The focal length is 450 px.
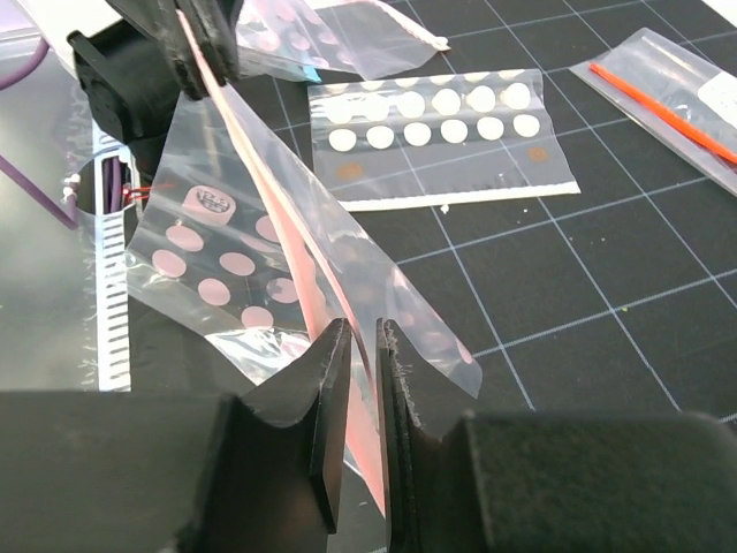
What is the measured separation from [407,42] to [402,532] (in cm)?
61.2

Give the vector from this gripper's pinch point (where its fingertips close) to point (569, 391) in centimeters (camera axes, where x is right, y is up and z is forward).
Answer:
(16.1, -7.3, 20.6)

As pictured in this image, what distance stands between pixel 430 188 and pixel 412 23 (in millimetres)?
286

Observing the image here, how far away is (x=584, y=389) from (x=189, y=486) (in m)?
0.380

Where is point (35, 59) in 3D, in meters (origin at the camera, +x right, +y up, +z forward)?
(-0.280, 0.181, 0.374)

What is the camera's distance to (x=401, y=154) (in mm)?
481

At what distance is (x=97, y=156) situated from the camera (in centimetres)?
47.7

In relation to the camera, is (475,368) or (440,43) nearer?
(475,368)

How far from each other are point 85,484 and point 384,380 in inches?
2.78

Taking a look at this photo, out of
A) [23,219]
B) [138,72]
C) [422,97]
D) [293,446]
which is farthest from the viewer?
[422,97]

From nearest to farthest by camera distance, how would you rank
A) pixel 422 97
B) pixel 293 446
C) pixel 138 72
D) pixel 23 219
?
pixel 293 446 → pixel 138 72 → pixel 23 219 → pixel 422 97

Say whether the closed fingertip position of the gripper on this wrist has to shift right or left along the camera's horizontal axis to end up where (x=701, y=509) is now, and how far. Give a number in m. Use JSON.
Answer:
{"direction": "right", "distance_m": 0.025}

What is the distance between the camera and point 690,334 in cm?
37.9

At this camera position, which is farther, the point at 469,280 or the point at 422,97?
the point at 422,97

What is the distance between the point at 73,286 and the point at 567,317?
436 mm

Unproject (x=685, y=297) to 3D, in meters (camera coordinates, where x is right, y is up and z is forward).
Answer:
(0.281, -0.019, 0.397)

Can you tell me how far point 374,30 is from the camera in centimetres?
59.1

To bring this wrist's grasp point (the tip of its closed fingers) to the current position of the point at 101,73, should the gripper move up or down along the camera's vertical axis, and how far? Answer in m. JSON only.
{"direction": "up", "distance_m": 0.169}

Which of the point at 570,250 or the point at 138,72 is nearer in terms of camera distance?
the point at 138,72

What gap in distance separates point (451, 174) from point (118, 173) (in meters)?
0.348

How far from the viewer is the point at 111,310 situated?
38.7 centimetres

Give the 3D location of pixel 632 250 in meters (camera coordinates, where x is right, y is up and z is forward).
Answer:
(0.248, 0.024, 0.422)

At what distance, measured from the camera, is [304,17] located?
520 millimetres

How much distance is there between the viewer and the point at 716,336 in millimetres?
378

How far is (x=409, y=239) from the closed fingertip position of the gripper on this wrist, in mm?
287

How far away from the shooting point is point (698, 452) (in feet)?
0.104

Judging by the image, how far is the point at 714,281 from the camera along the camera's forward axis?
405 millimetres
